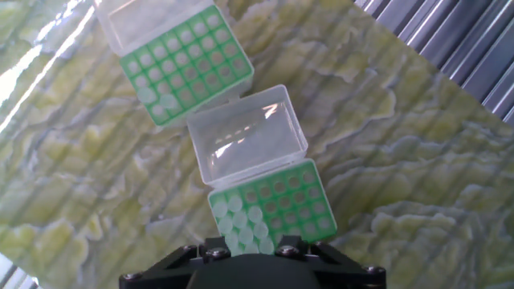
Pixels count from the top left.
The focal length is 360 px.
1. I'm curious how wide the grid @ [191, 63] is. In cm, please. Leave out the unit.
8.5
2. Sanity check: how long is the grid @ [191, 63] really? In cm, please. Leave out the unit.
12.0
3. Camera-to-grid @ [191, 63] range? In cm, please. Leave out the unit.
39.2
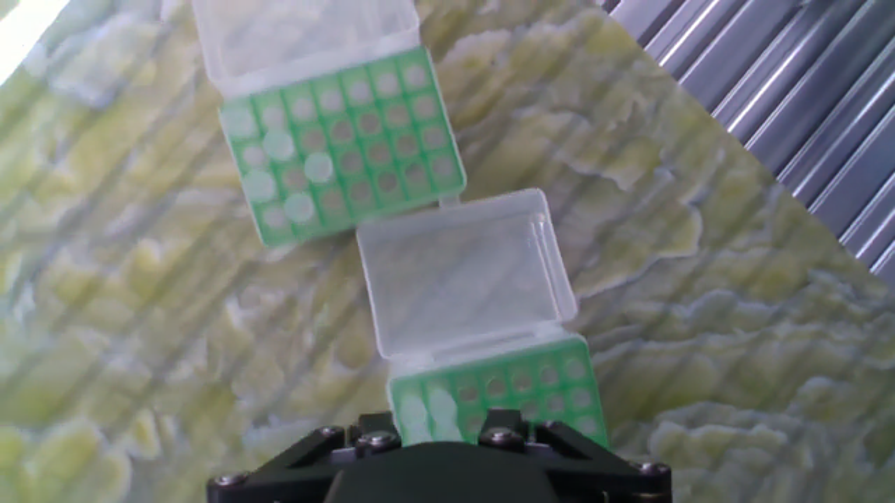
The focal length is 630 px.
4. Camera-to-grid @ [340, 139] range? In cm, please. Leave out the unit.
35.9
